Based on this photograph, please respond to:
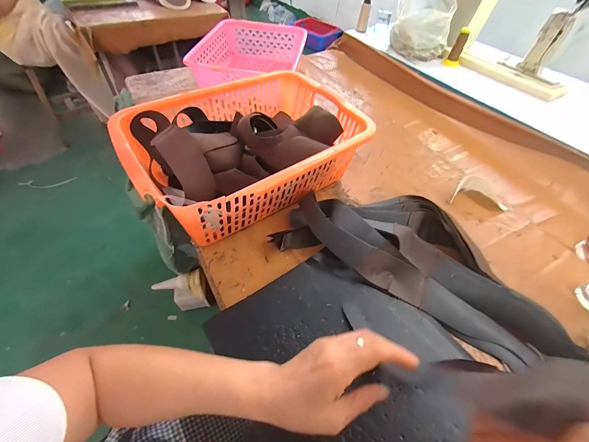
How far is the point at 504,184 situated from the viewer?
2.436ft

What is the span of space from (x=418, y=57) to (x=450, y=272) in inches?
35.55

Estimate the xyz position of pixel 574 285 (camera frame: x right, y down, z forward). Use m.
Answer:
(0.538, 0.123, 0.514)

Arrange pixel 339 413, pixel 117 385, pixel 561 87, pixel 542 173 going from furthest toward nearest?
pixel 561 87
pixel 542 173
pixel 117 385
pixel 339 413

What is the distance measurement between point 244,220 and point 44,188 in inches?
67.20

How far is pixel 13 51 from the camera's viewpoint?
128.1 centimetres

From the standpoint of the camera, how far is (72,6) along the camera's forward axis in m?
1.253

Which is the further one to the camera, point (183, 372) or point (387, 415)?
point (387, 415)

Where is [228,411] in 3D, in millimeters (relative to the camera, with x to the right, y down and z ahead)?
(-66, 190, 267)

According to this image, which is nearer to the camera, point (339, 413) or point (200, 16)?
point (339, 413)

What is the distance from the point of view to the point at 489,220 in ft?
2.029

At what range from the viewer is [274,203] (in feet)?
1.732

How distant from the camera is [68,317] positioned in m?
1.059

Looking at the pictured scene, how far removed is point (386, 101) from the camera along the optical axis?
99.2 cm

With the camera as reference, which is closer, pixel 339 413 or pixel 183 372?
pixel 339 413

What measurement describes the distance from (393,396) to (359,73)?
1122mm

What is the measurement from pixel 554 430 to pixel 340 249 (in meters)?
0.320

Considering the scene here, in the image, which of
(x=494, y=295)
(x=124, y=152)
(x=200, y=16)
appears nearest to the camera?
(x=494, y=295)

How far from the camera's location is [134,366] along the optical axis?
0.291m

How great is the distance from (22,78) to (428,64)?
7.435ft

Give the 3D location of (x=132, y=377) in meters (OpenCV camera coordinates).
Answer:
(-0.171, 0.166, 0.282)

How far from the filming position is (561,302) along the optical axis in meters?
0.496

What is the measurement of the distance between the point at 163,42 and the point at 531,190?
1.819 meters
